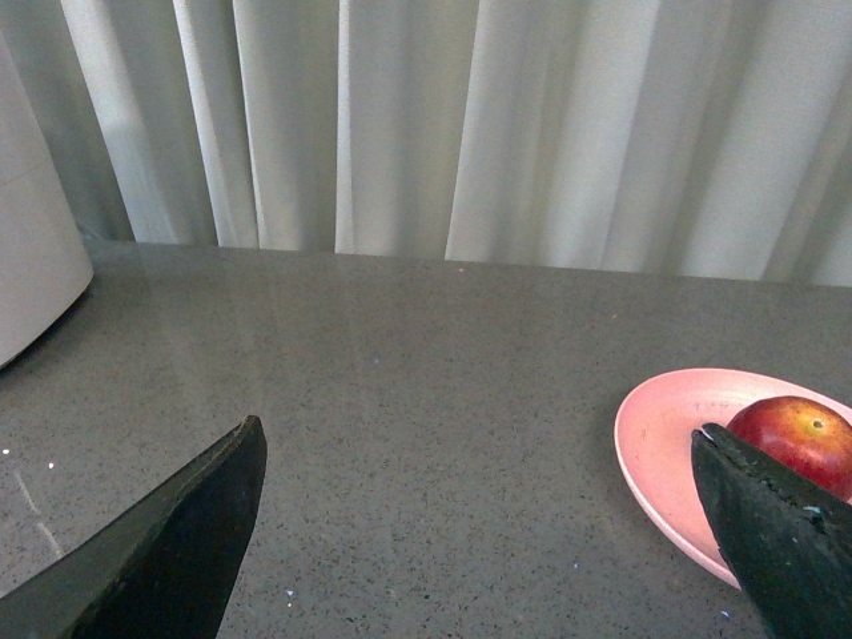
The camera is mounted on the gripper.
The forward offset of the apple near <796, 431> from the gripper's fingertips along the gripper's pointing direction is 7.3 in.
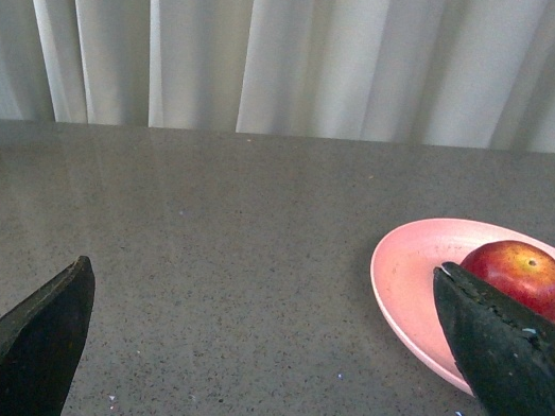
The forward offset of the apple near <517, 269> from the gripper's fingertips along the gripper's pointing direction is 7.3 in.
